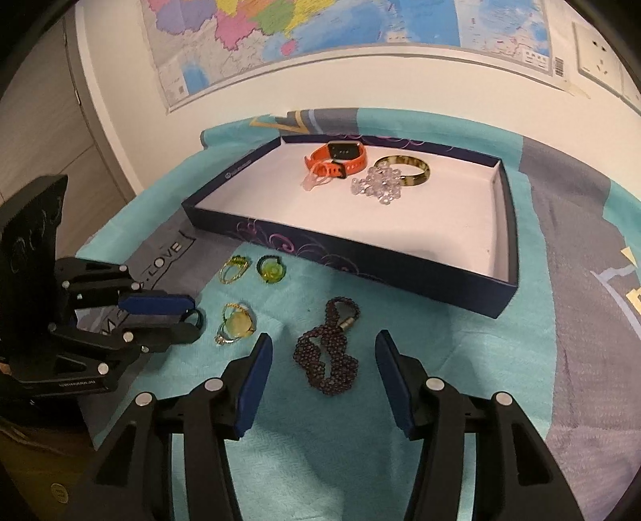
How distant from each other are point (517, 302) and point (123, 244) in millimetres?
450

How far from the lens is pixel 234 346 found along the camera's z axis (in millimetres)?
143

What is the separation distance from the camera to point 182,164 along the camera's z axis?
1.499 feet

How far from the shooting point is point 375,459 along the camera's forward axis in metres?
0.09

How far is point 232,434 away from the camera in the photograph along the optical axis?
0.06 m

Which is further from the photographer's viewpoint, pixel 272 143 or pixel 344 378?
pixel 272 143

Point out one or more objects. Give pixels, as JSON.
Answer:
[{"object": "dark bead bracelet", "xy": [329, 353]}]

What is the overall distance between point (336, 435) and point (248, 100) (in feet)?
1.86

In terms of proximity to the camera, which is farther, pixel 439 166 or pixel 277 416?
pixel 439 166

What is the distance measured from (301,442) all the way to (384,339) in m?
0.07

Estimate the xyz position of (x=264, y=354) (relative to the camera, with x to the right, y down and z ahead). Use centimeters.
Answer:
(-2.6, 3.5, 10.6)

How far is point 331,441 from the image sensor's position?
0.10 m

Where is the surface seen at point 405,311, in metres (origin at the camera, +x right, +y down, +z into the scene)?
(0.049, 0.020, 0.138)

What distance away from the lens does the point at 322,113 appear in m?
0.35

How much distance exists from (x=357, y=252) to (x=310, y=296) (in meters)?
0.04

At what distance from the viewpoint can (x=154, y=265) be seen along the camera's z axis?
21.5 centimetres

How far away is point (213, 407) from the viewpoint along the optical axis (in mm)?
67

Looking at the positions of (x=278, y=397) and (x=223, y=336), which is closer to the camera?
(x=278, y=397)
